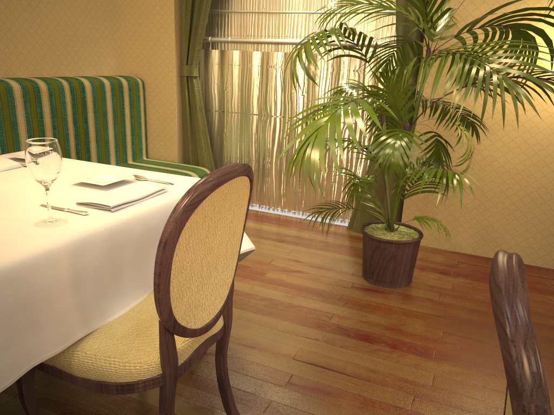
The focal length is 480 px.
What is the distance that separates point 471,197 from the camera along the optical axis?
3136 mm

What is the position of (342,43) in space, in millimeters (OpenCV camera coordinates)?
(459, -1156, 3378)

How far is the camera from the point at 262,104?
12.4ft

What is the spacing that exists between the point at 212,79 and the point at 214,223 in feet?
9.46

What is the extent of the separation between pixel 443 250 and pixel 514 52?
4.59 ft

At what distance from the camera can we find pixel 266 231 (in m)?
3.51

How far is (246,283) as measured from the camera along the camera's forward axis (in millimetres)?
2682

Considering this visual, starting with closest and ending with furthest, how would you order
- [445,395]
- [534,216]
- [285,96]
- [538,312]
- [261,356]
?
[445,395] < [261,356] < [538,312] < [534,216] < [285,96]

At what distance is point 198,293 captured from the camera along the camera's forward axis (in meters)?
1.27

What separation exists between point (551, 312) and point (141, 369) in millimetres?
2196

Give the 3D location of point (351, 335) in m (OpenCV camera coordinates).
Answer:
(0.35, 0.59, 2.21)

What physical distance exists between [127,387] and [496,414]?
1.33 metres

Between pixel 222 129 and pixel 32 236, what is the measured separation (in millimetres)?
2849

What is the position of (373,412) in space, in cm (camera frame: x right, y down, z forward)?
(35, 74, 174)

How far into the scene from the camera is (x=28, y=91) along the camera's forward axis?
2.95m

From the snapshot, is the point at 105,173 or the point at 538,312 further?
the point at 538,312

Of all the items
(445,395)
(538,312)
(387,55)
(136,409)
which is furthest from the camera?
(387,55)

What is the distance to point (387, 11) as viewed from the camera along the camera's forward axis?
3.22 m

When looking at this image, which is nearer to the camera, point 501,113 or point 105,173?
point 105,173

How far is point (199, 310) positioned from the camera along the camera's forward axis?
1.28 meters

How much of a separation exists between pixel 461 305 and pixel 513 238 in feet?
2.77

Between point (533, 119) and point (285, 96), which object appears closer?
point (533, 119)

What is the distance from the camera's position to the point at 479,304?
2.55m
